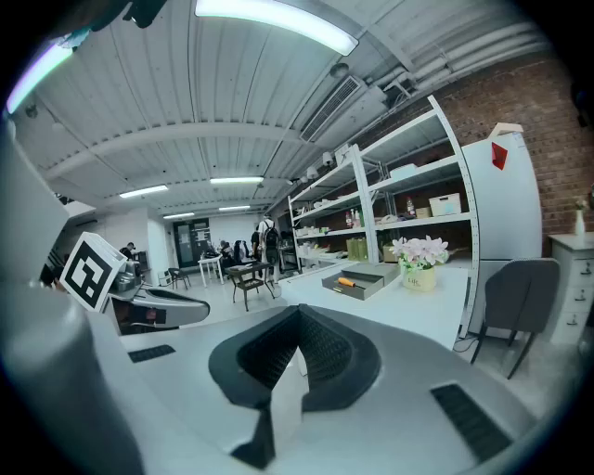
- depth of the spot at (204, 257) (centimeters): 371
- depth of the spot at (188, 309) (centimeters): 14
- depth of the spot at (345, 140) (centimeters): 210
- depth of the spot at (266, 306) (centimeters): 211
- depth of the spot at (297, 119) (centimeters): 187
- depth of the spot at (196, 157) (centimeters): 224
